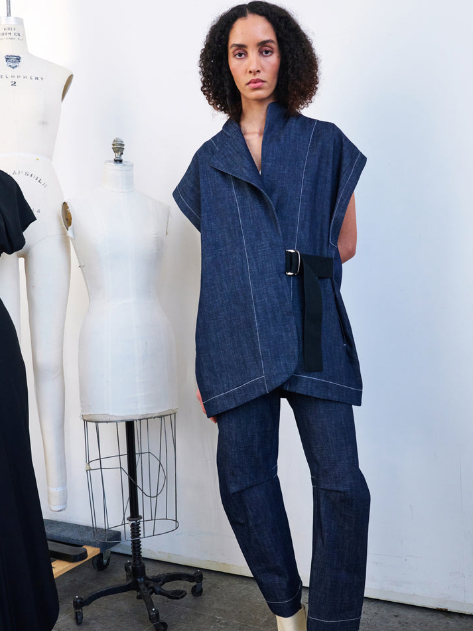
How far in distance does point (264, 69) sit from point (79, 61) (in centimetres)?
143

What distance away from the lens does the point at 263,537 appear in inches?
59.4

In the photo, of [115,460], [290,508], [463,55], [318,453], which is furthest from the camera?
[115,460]

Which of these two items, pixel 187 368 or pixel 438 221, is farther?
pixel 187 368

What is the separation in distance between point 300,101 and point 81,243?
0.77m

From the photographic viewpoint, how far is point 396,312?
203cm

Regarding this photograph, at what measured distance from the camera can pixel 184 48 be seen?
7.94 ft

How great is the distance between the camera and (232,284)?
4.99ft

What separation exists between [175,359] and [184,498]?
28.5 inches

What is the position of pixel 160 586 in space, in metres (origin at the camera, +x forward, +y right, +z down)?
(2.11, -0.25, 0.90)

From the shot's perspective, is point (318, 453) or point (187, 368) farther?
point (187, 368)

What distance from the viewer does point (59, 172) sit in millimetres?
2762

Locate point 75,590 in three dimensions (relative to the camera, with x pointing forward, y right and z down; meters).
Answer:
(2.29, -0.58, 0.99)

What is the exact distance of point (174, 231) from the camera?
2.44 metres

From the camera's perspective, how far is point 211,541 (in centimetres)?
241

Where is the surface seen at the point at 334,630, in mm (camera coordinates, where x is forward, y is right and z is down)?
(1462, 228, 731)

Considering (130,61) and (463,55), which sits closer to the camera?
(463,55)

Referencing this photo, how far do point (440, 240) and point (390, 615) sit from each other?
1.16m

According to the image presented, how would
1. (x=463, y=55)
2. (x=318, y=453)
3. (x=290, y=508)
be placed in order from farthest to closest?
(x=290, y=508), (x=463, y=55), (x=318, y=453)

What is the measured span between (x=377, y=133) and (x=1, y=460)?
1.46 meters

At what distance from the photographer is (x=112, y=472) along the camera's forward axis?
8.69ft

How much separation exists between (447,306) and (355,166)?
627 mm

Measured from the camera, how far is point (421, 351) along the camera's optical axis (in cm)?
199
